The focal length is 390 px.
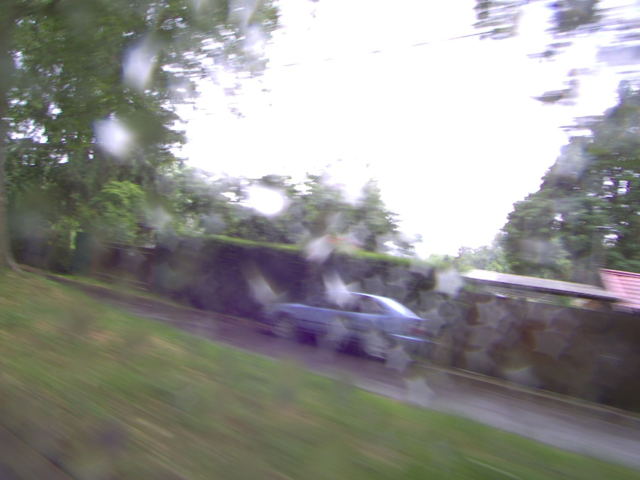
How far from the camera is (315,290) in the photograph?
1152cm

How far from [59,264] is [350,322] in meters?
15.6

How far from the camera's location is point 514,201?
28670mm

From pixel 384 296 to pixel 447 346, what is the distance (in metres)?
1.95

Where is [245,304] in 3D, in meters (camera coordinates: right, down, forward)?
(-2.46, 2.03, 12.76)

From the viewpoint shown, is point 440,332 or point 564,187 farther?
point 564,187

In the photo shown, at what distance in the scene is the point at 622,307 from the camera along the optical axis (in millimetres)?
10158

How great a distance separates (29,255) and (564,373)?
22553mm

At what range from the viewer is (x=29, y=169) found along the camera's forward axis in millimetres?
19547

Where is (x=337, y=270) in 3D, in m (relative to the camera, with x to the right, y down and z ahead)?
(0.48, 0.83, 11.15)

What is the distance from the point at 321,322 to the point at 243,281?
4.34 meters

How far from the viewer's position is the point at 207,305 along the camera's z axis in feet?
44.6

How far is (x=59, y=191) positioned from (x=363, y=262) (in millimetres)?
22093

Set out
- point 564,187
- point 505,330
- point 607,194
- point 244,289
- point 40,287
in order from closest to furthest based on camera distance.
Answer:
1. point 40,287
2. point 505,330
3. point 244,289
4. point 564,187
5. point 607,194

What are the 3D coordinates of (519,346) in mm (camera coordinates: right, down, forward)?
(4502, 2327, 9076)

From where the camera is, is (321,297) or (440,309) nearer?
(440,309)

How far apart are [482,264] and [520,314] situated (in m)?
75.4

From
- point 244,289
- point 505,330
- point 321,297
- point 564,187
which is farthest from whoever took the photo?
point 564,187

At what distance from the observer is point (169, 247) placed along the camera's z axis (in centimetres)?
1505

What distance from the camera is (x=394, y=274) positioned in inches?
418

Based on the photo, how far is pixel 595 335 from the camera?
8466 millimetres

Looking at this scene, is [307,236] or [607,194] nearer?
[307,236]

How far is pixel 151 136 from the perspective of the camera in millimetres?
11520
